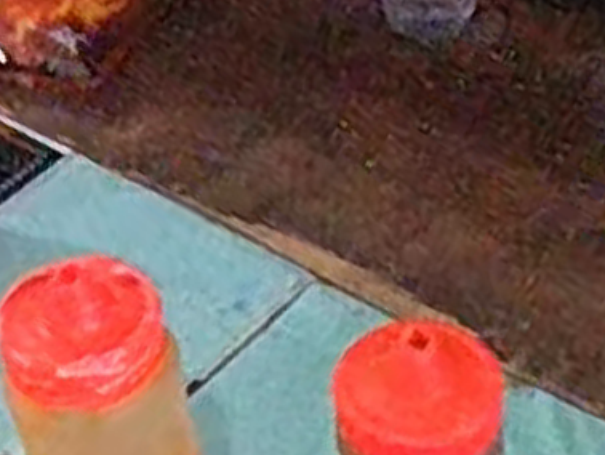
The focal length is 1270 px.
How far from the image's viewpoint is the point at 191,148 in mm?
826

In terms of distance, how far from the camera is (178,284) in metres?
0.721

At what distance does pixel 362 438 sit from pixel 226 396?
0.778 ft

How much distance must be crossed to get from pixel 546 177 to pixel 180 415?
0.372m

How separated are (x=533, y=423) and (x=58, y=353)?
0.279 m

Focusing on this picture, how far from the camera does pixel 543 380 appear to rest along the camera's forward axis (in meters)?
0.662

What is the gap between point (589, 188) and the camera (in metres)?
0.774

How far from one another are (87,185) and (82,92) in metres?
0.090

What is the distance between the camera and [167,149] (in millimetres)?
825

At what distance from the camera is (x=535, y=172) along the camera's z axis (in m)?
0.809

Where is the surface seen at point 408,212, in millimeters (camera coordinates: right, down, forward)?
(66, -9, 790)

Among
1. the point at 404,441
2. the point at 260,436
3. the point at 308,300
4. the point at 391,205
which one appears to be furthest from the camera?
the point at 391,205

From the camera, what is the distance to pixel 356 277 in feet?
2.433

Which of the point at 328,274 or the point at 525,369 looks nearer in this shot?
the point at 525,369

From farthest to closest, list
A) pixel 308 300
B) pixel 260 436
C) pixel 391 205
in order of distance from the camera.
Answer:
1. pixel 391 205
2. pixel 308 300
3. pixel 260 436

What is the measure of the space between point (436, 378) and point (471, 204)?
360mm

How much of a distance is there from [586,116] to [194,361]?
1.000ft

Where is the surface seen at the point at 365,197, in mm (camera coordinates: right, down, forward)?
(40, -19, 803)

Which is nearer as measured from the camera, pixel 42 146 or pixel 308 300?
pixel 308 300

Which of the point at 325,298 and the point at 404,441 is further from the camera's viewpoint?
the point at 325,298

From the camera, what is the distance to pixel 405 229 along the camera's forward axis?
0.778 meters

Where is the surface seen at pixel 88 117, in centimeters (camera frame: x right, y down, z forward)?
(-14.3, -7.3, 84.8)

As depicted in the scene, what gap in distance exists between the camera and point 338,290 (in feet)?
2.407
